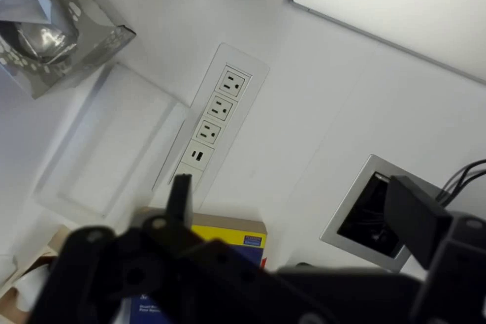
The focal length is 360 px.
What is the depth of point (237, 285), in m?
0.08
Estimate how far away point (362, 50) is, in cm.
50.5
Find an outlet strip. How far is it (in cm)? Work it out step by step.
Location: (236, 74)
Endpoints: (184, 122), (231, 145)
Apparent size = sqrt((231 - 184)**2 + (145 - 122)**2) = 52 px
Physical size ~ 7.6 cm
Depth = focal length * physical size / apparent size = 360 * 7.6 / 52 = 52.6 cm
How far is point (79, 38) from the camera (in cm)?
34.9
